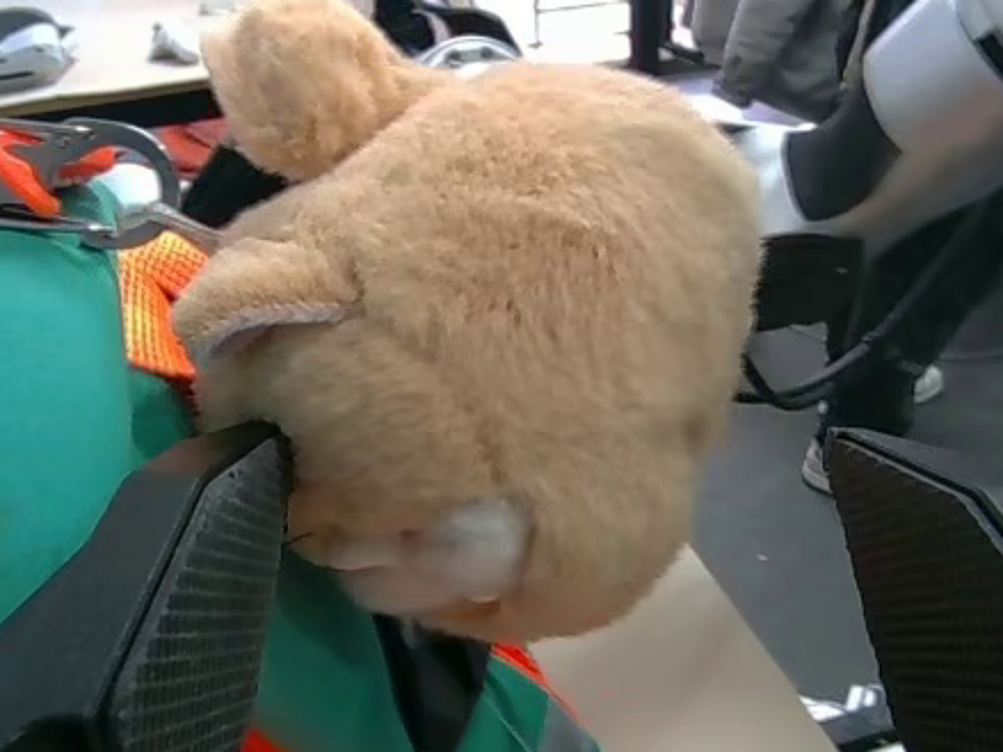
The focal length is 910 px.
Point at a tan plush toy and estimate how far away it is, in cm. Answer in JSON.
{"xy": [487, 314], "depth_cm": 11.0}
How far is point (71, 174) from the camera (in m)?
0.129
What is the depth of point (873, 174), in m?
0.338
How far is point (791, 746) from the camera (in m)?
0.333
